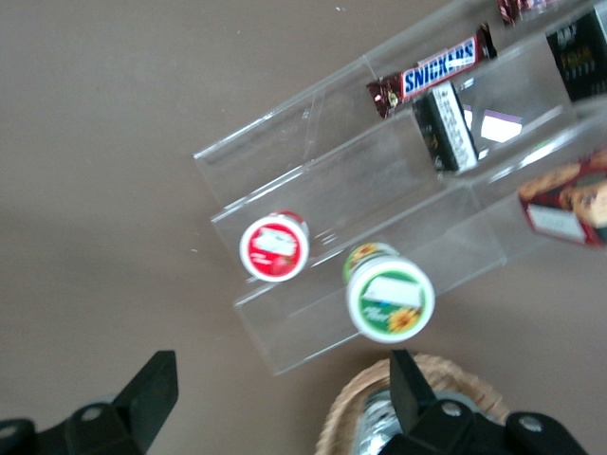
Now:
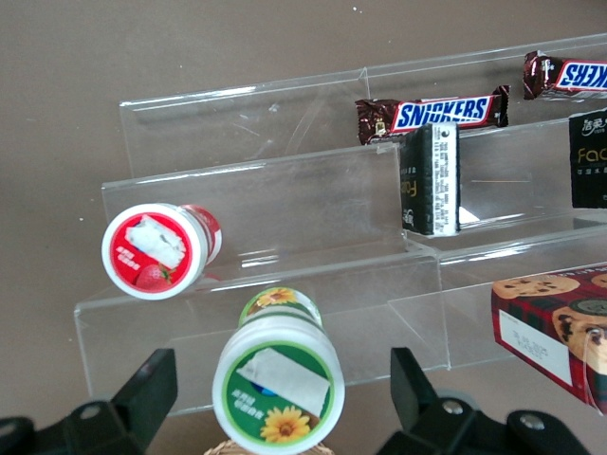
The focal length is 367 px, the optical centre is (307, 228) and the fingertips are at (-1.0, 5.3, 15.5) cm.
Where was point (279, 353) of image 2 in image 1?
[384, 277]
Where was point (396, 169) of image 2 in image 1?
[417, 128]
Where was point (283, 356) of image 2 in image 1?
[387, 279]
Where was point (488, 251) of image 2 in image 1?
[508, 166]
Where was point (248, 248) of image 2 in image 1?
[327, 227]
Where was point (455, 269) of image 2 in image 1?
[487, 188]
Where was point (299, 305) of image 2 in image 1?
[382, 250]
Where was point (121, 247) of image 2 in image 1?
[255, 253]
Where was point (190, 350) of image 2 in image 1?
[319, 306]
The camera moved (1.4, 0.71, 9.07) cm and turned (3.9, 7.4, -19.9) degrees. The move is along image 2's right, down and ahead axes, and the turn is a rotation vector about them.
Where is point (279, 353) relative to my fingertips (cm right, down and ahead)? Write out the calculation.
Match in image 1: (384, 277)
Lens distortion: small
With the camera's turn undone = (384, 277) rotated by (-3.9, -7.4, 19.9) degrees = (312, 317)
Shift in y = 317 − 353 = -36 px
Pixels from centre = 317 − 228 = 89 px
Depth = (focal length × move down − pixels from centre × move ahead) ÷ shift = (367 × 0.71 − 89 × 9.07) ÷ (-36) = (260.57 − 807.23) ÷ (-36) = -546.66 ÷ (-36) = 15.2 cm
Right of the camera = (x − centre x) × depth ÷ focal length = (279 − 307) × 15.2 ÷ 367 = -1.2 cm
Down from the camera = (y − centre y) × depth ÷ focal length = (353 − 228) × 15.2 ÷ 367 = 5.2 cm
From the fingertips = (right, down, depth) − fingertips = (-1.2, 5.2, 15.2) − (-1.0, 5.3, 15.5) = (-0.2, -0.1, -0.3) cm
Is that point where the fingertips would close? yes
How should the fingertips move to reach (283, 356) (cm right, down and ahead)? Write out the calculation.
Match in image 1: (387, 279)
Lens distortion: small
With the camera's turn undone = (387, 279) rotated by (-3.9, -7.4, 19.9) degrees = (314, 319)
Shift in y = 319 − 356 = -37 px
Pixels from centre = 319 − 228 = 91 px
Depth = (focal length × move down − pixels from centre × move ahead) ÷ shift = (367 × 0.71 − 91 × 9.07) ÷ (-37) = (260.57 − 825.37) ÷ (-37) = -564.8 ÷ (-37) = 15.3 cm
Right of the camera = (x − centre x) × depth ÷ focal length = (283 − 307) × 15.3 ÷ 367 = -1.0 cm
Down from the camera = (y − centre y) × depth ÷ focal length = (356 − 228) × 15.3 ÷ 367 = 5.3 cm
From the fingertips = (right, down, depth) − fingertips = (-1.0, 5.3, 15.3) − (-1.0, 5.3, 15.5) = (0.0, 0.0, -0.2) cm
Is that point where the fingertips would close? yes
